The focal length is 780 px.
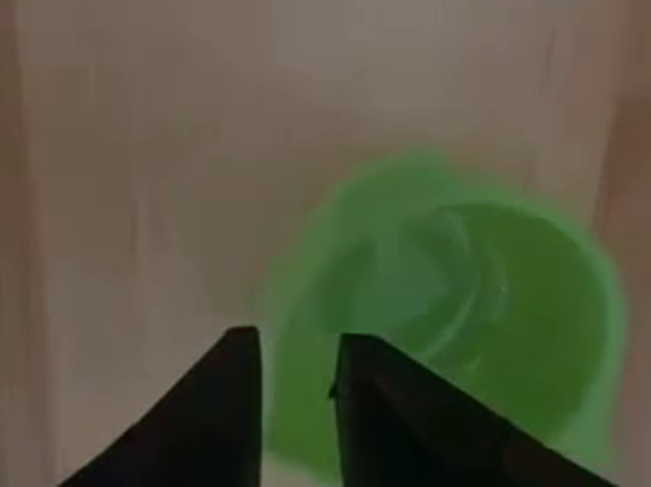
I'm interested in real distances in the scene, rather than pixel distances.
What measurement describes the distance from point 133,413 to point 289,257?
0.043 metres

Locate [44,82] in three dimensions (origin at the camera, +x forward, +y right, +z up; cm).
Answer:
(12.8, -4.8, 2.7)

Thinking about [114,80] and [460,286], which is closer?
[114,80]

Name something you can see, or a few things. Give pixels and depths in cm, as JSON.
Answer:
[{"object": "green measuring cup", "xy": [452, 325], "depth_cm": 15.6}]

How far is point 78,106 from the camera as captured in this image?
13.0 cm

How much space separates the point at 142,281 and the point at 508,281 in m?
0.070

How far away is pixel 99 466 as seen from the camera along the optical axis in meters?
0.066

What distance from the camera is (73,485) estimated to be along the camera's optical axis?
0.204 feet

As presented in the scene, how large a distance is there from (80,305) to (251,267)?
0.032 m

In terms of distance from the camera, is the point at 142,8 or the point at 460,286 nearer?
the point at 142,8

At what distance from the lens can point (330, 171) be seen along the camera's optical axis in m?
0.143

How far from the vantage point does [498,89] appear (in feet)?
0.475

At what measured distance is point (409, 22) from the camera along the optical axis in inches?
5.43

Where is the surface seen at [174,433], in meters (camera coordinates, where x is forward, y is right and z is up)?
(0.072, -0.014, -0.018)

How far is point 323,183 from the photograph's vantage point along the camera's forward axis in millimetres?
143

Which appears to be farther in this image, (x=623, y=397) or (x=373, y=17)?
(x=623, y=397)

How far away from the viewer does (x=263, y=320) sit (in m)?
0.148

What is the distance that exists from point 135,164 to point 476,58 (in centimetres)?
6.4
